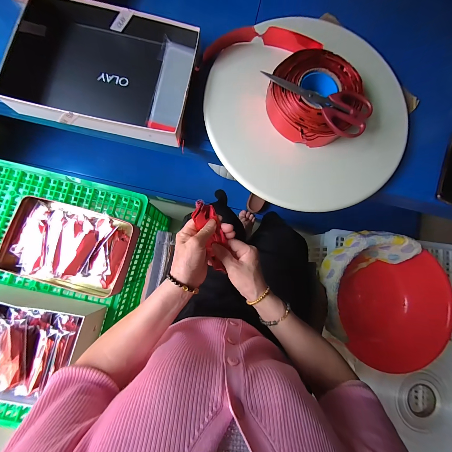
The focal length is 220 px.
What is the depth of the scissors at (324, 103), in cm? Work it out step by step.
Edge pixels: (264, 75), (366, 99)
Real span parallel to the image plane ≈ 18.5 cm
Span in pixels = √((366 − 264)² + (99 − 75)²) = 105 px
Distance = focal length × real span / span in pixels = 220 × 18.5 / 105 = 38.8 cm
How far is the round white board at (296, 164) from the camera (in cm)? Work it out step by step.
Edge pixels: (203, 113), (407, 113)
Real span parallel to the image plane ≈ 39.8 cm
Span in pixels = 407 − 203 = 204 px
Distance = focal length × real span / span in pixels = 220 × 39.8 / 204 = 42.9 cm
